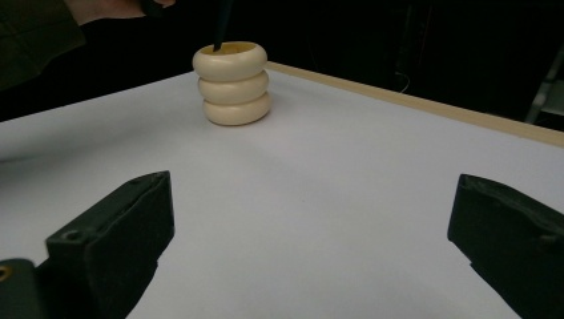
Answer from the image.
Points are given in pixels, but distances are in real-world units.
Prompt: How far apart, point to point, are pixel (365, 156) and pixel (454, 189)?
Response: That's roughly 0.095 m.

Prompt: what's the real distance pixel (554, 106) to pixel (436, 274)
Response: About 1.670 m apart.

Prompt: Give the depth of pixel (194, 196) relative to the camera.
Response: It's roughly 0.294 m from the lens.

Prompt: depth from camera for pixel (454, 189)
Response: Approximately 0.271 m.

